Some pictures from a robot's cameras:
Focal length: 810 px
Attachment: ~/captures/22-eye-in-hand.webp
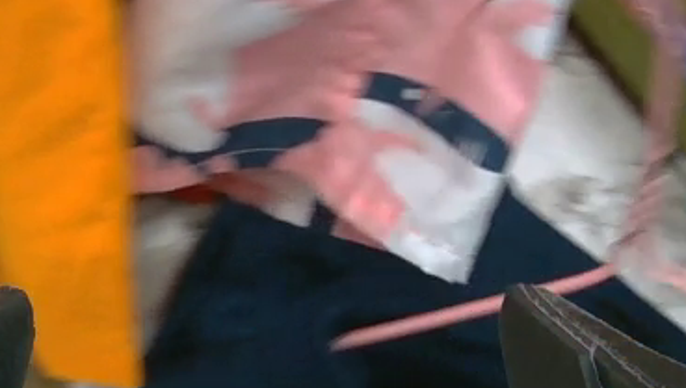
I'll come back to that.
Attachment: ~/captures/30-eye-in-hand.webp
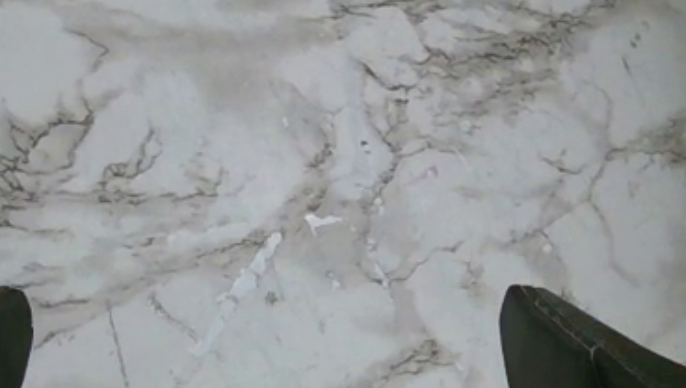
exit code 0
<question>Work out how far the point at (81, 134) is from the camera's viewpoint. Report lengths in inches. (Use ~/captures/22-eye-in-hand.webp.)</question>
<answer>approx. 9.4 inches</answer>
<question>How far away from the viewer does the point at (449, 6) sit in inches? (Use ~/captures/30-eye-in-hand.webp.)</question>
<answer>approx. 15.9 inches</answer>
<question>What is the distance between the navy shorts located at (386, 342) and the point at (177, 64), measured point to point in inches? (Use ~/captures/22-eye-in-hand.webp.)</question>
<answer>approx. 7.0 inches</answer>
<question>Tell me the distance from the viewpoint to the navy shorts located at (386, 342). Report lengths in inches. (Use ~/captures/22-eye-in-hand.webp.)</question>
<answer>approx. 15.4 inches</answer>
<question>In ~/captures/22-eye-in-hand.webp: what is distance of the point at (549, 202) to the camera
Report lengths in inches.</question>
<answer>approx. 21.6 inches</answer>
